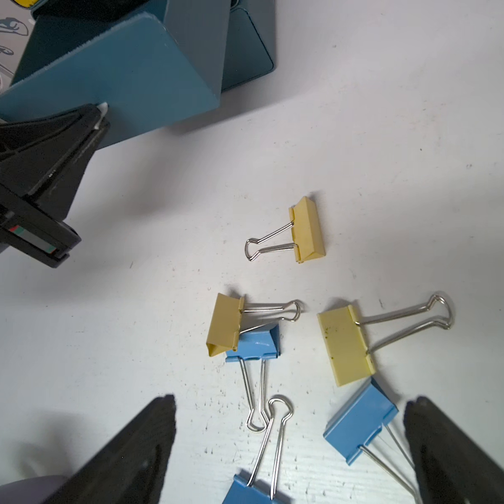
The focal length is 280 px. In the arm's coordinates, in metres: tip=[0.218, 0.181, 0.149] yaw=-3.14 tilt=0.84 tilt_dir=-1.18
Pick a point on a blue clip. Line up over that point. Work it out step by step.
Blue clip: pixel (368, 412)
Going straight down, the gripper lands at: (357, 374)
Offset right in the picture ≈ 0.007 m
Offset up in the picture ≈ -0.023 m
Picture right, in the arm's axes = (cos(yaw), sin(yaw)) = (cos(-3.14), sin(-3.14)) = (-1.000, -0.002)
Picture up, in the arm's axes = (-sin(yaw), cos(yaw)) = (0.002, -1.000)
Move = offset right × picture right + offset up × picture up = 0.007 × (-1.000, -0.002) + (-0.023) × (0.002, -1.000) = (-0.007, 0.023) m
New position = tip + move = (0.218, 0.181) + (-0.007, 0.023) = (0.211, 0.204) m
Length of the move = √((-0.007)² + 0.023²) = 0.024 m
Lined up before moving (within 0.02 m)? 0.024 ≥ 0.02, so no
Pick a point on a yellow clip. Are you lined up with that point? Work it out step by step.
Yellow clip: pixel (304, 221)
Going straight down, the gripper lands at: (357, 374)
Offset right in the picture ≈ -0.039 m
Offset up in the picture ≈ 0.118 m
Picture right, in the arm's axes = (cos(yaw), sin(yaw)) = (cos(-3.14), sin(-3.14)) = (-1.000, -0.002)
Picture up, in the arm's axes = (-sin(yaw), cos(yaw)) = (0.002, -1.000)
Move = offset right × picture right + offset up × picture up = -0.039 × (-1.000, -0.002) + 0.118 × (0.002, -1.000) = (0.039, -0.118) m
New position = tip + move = (0.218, 0.181) + (0.039, -0.118) = (0.257, 0.063) m
Length of the move = √(0.039² + (-0.118)²) = 0.124 m
Lined up (within 0.02 m)? 0.124 ≥ 0.02, so no
